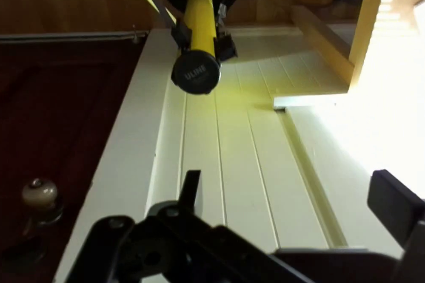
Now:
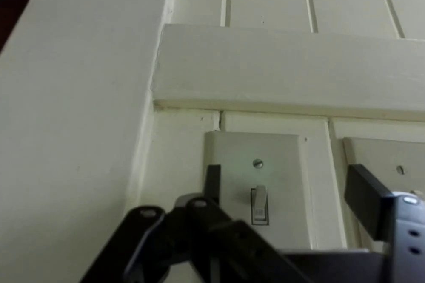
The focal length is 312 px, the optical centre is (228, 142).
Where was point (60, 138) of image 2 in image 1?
out of view
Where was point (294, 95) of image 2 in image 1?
out of view
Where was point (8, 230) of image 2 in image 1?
out of view
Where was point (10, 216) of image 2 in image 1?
out of view
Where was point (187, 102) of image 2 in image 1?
out of view
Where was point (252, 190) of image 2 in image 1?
out of view
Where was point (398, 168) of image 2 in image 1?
out of view
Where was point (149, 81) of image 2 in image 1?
out of view
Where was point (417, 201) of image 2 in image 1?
on the gripper
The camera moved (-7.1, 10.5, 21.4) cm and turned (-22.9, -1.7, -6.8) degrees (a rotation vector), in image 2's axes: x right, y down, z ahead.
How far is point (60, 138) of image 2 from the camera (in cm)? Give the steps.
Match in image 1: out of view, so can't triangulate
Depth ≈ 19.4 cm
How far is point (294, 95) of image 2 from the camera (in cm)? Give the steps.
Match in image 1: out of view, so can't triangulate
Depth ≈ 22.7 cm
